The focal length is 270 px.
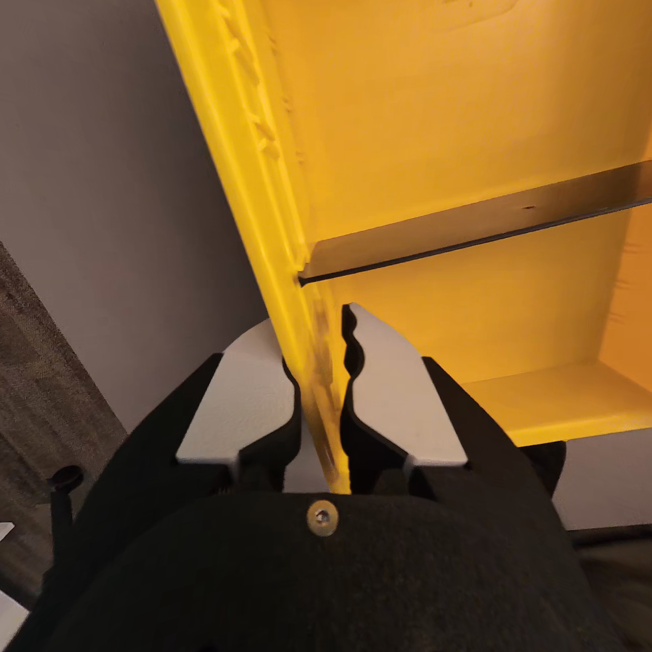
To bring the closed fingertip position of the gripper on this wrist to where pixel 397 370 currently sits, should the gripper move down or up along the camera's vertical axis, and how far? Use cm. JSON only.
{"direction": "down", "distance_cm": 2.3}

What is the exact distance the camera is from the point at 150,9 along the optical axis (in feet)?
0.41

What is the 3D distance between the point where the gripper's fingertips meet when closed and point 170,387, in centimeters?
15.6

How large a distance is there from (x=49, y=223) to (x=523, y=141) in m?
0.28

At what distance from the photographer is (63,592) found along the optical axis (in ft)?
0.14

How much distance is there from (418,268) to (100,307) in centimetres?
21.8

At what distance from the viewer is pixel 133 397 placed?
224mm

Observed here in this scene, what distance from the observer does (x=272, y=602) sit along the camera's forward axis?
40 millimetres

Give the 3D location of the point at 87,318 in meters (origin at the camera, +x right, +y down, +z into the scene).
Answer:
(-0.168, -0.005, 0.193)

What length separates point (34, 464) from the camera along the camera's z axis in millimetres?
1314

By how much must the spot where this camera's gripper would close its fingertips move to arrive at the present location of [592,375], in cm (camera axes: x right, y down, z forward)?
(19.1, 4.4, 5.2)

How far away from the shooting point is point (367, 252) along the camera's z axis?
0.12 metres

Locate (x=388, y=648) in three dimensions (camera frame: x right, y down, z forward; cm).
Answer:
(0.8, 4.3, 3.7)

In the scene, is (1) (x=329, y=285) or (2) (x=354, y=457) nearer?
(2) (x=354, y=457)

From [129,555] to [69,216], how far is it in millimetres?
200

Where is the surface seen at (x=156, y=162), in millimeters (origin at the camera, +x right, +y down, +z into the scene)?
(-94, -91, 153)

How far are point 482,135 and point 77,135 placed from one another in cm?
21.7

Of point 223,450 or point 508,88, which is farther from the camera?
point 508,88

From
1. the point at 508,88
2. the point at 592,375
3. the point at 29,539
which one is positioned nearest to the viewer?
the point at 508,88

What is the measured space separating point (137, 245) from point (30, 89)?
8.3cm

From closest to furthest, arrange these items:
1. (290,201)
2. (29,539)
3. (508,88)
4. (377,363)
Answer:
1. (377,363)
2. (290,201)
3. (508,88)
4. (29,539)

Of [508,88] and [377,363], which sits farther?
[508,88]

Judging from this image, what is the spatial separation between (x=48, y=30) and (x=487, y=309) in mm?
281

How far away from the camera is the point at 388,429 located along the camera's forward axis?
0.07 meters

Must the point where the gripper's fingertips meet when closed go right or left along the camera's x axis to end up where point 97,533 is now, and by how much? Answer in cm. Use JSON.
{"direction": "left", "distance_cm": 4.1}

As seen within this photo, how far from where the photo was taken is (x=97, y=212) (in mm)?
164

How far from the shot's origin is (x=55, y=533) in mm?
1039
